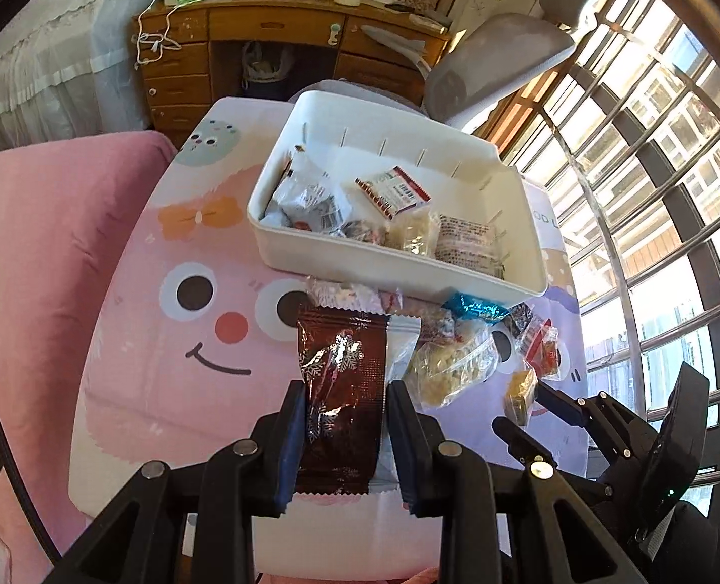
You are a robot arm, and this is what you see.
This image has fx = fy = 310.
I'd like the distance from the camera to pixel (x=558, y=384). I need it in centimetres. Reply in plain English. Answer: I'd say 35.4 centimeters.
Pixel (x=522, y=205) is how far from the camera, in centimetres? Reply in plain English. Answer: I'd say 36.3 centimeters.
How far is pixel (x=189, y=363) from me, looking through this camera, in centimetres? Reply in plain English. Answer: Somewhere near 26.5 centimeters.
Compare pixel (x=429, y=318) with pixel (x=438, y=61): which one is closer to the camera? Reply in plain English. Answer: Pixel (x=429, y=318), by the look of it.
Identify whichever of pixel (x=394, y=558) and pixel (x=112, y=317) lies farther from the camera. Reply in plain English. Answer: Farther: pixel (x=112, y=317)
distance pixel (x=429, y=318) and pixel (x=112, y=317)
I need it in centimetres. Reply in plain English. Answer: I'd say 34.4 centimeters.
